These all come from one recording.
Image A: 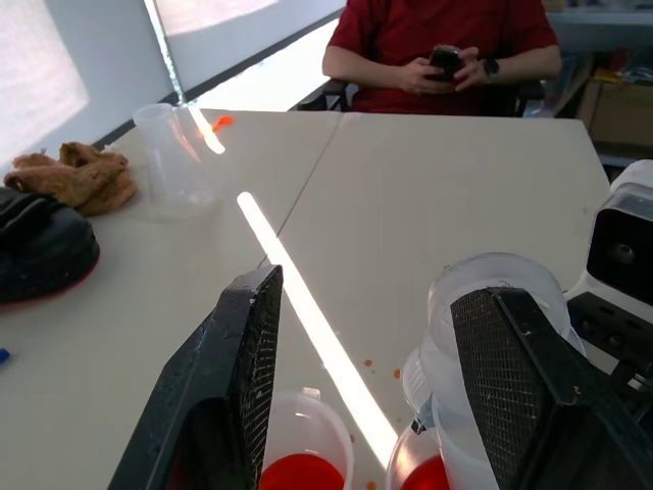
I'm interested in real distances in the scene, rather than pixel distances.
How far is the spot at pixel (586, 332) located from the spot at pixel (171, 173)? I get 47.6 cm.
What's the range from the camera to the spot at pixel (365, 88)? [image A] The spot at pixel (365, 88) sits about 121.1 cm away.
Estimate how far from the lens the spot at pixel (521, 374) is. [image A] I'd say 6.8 cm.
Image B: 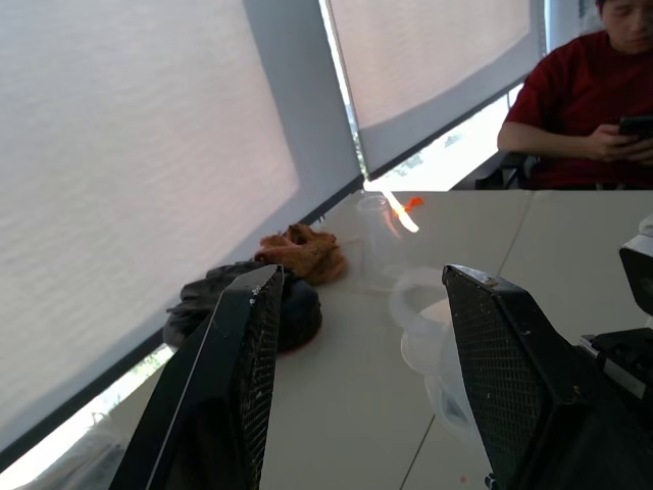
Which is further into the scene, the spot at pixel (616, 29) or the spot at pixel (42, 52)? Farther: the spot at pixel (616, 29)
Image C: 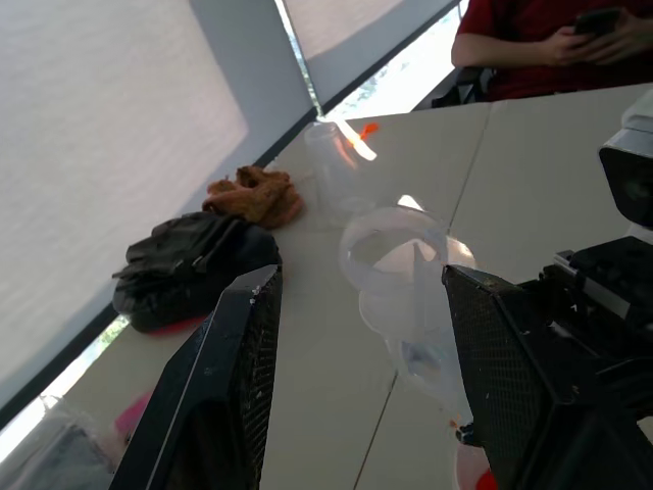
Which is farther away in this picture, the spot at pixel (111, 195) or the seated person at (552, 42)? The seated person at (552, 42), it's more distant.
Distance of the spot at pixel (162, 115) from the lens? 81.0 cm from the camera.
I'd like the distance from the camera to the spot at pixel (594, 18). It's about 88.9 cm away.
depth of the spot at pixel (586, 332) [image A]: Its depth is about 16.5 cm.
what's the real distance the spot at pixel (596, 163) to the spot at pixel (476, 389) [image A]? It comes to 59.0 cm.
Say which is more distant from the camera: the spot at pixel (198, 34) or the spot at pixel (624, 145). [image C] The spot at pixel (198, 34) is more distant.
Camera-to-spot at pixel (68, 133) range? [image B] 65.8 cm, roughly.
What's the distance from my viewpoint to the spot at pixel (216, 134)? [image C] The camera is 92.3 cm from the spot at pixel (216, 134).
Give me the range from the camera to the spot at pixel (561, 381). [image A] I'd estimate 6.1 cm.
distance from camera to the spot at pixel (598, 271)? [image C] It's about 14.6 cm away.
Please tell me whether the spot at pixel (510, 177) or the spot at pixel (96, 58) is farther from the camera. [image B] My answer is the spot at pixel (510, 177).
